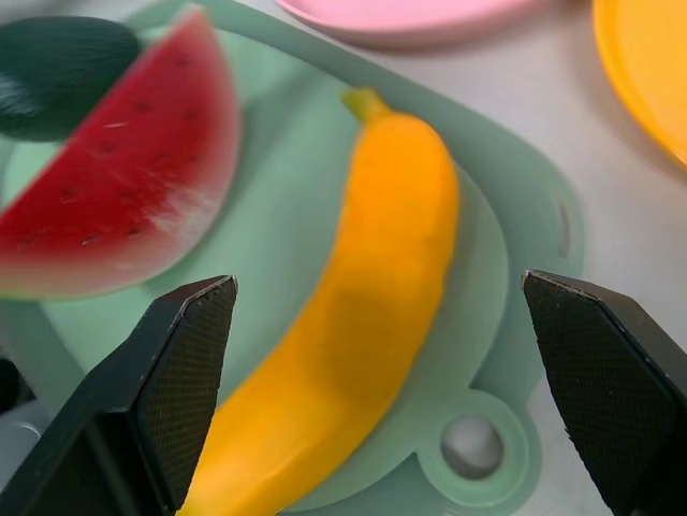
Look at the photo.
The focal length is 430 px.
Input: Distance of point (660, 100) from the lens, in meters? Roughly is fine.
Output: 0.15
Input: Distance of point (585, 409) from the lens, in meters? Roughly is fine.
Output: 0.08
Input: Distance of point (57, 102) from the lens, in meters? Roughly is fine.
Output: 0.21
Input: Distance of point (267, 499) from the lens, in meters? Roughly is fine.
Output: 0.12
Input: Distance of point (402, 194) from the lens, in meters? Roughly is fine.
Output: 0.14
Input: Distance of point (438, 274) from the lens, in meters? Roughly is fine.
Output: 0.14
